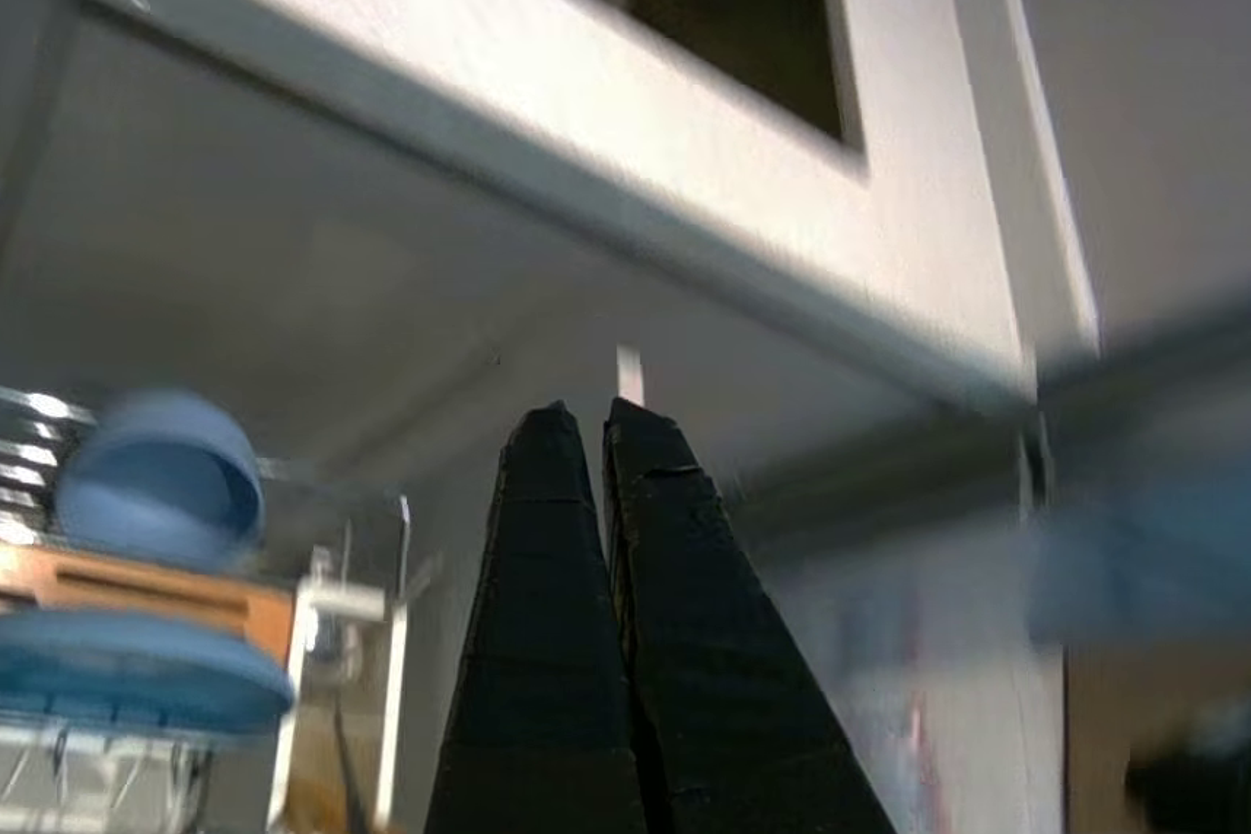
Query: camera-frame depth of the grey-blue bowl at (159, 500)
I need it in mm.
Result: 547 mm
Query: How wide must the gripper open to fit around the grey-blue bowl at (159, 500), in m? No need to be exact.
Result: 0.10 m
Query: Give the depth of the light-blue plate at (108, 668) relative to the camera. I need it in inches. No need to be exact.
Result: 17 in
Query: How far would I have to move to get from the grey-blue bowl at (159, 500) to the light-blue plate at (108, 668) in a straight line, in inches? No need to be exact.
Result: 5 in
